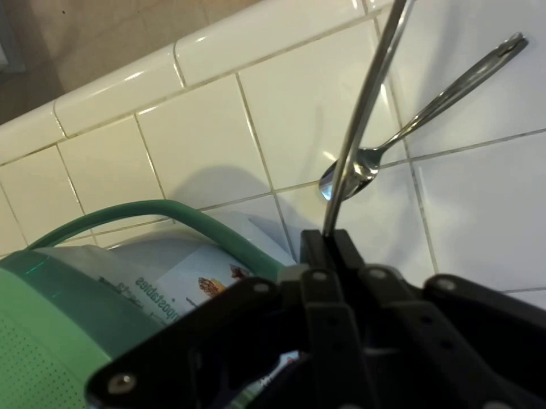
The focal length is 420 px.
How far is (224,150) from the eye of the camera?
0.37 meters

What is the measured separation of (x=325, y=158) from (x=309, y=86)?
57 millimetres

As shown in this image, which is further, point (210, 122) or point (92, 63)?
point (92, 63)

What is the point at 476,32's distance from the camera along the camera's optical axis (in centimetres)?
27.7

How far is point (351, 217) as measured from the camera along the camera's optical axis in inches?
13.58

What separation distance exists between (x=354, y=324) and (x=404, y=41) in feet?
0.82

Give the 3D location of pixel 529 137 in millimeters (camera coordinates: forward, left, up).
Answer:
(285, -169, 45)

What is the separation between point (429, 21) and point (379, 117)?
69 mm

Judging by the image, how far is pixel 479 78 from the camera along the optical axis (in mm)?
282

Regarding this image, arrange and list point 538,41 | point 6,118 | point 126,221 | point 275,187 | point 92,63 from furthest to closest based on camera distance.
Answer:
point 6,118, point 92,63, point 126,221, point 275,187, point 538,41

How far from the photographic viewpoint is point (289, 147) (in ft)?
1.13

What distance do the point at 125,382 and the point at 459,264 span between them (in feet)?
0.98

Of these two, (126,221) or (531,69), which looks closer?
(531,69)

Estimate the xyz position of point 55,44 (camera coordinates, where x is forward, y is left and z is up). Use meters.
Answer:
(1.642, 0.876, 0.645)

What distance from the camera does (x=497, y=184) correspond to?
300 mm

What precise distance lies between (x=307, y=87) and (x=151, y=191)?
0.19 m

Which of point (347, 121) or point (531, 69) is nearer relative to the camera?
point (531, 69)

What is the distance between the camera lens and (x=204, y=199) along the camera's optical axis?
1.279 ft

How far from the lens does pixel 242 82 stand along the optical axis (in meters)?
0.34

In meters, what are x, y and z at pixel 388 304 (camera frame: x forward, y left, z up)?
(0.110, -0.030, -0.026)

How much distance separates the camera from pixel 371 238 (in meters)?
0.34

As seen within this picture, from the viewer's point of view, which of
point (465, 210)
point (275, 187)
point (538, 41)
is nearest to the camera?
point (538, 41)

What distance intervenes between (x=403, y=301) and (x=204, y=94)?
29.1 cm
